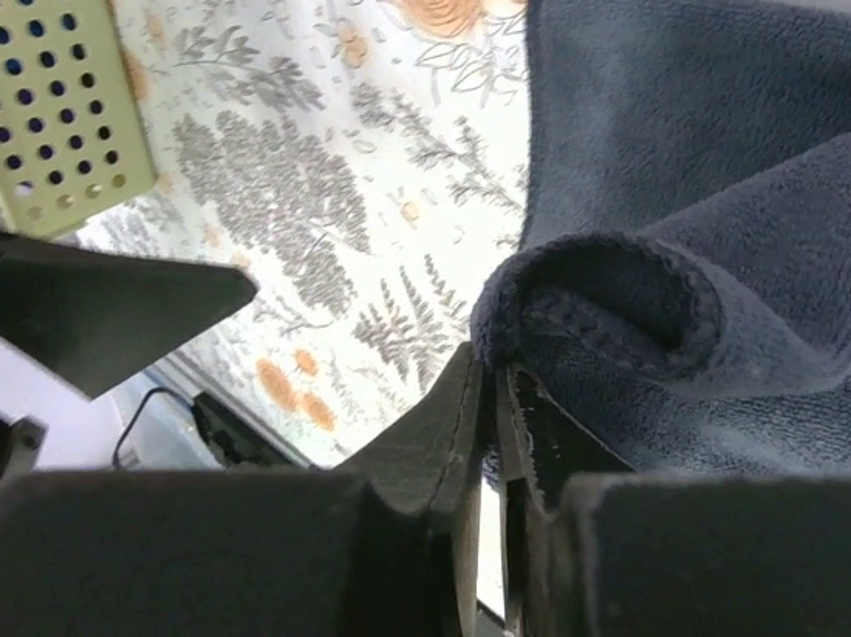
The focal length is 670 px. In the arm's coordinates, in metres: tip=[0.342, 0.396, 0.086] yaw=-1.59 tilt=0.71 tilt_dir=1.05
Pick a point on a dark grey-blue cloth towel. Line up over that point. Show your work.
Dark grey-blue cloth towel: at (819, 289)
Going straight down, the gripper lands at: (644, 226)
Gap right in the picture ≈ 0.056 m
Gap up in the picture ≈ 0.022 m (as if seen from straight overhead; perspective puts the point's pixel below the landing spot)
Picture right, in the arm's axes = (cos(yaw), sin(yaw)) = (cos(-1.59), sin(-1.59)) = (-0.019, -1.000)
Picture up, in the arm's axes = (-sin(yaw), cos(yaw)) = (1.000, -0.019)
Move = gap right × picture right + gap up × picture up = 0.056 × (-0.019, -1.000) + 0.022 × (1.000, -0.019) = (0.021, -0.056) m
Goal = tip + move = (0.342, 0.396) + (0.021, -0.056) = (0.363, 0.340) m
Distance to move = √(0.021² + (-0.056)²) = 0.060 m
Lined up to begin with (within 0.02 m)? 0.060 ≥ 0.02, so no
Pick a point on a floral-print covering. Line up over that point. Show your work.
Floral-print covering: at (317, 10)
Going straight down, the gripper lands at: (644, 226)
Gap right in the picture ≈ -0.144 m
Gap up in the picture ≈ 0.045 m
Picture right, in the arm's axes = (cos(yaw), sin(yaw)) = (cos(-1.59), sin(-1.59)) = (-0.019, -1.000)
Picture up, in the arm's axes = (-sin(yaw), cos(yaw)) = (1.000, -0.019)
Move = gap right × picture right + gap up × picture up = -0.144 × (-0.019, -1.000) + 0.045 × (1.000, -0.019) = (0.048, 0.143) m
Goal = tip + move = (0.342, 0.396) + (0.048, 0.143) = (0.390, 0.539) m
Distance to move = √(0.048² + 0.143²) = 0.151 m
Lined up to begin with (within 0.02 m)? 0.151 ≥ 0.02, so no
